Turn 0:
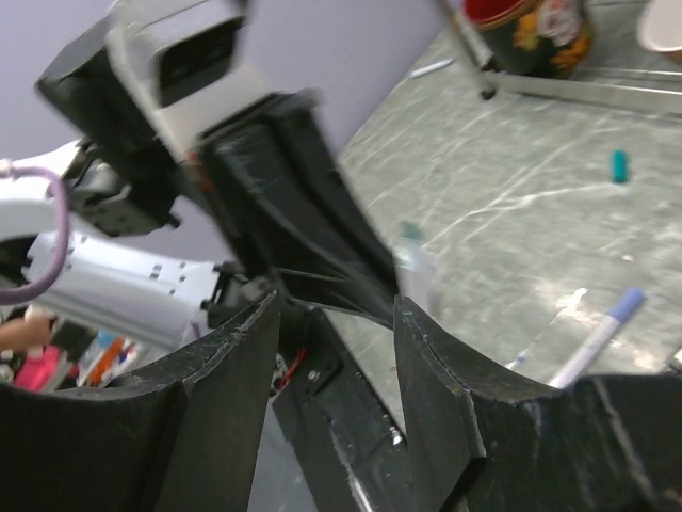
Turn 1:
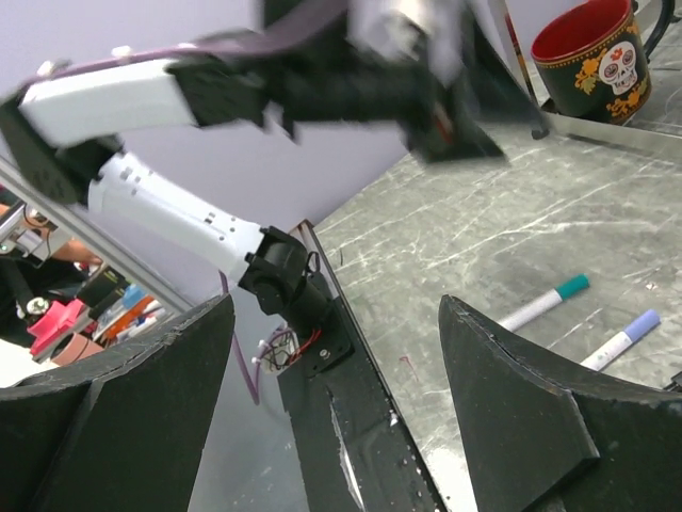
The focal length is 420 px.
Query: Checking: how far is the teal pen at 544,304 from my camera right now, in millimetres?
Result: 412 millimetres.
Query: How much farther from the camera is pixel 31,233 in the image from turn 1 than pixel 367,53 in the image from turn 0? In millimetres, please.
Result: 117 millimetres.
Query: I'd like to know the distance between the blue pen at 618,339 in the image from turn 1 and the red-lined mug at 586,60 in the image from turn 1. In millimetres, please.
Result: 303 millimetres.
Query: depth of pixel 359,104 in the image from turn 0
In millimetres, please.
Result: 765 millimetres.
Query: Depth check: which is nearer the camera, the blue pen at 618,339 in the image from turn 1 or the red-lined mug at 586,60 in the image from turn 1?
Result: The blue pen.
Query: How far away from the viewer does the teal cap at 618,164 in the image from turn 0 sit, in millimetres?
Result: 389 millimetres.
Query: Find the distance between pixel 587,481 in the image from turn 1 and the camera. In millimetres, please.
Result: 60 millimetres.
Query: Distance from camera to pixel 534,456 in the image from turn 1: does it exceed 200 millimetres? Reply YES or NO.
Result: NO.
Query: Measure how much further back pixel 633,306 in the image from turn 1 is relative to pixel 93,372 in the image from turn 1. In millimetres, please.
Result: 284 millimetres.
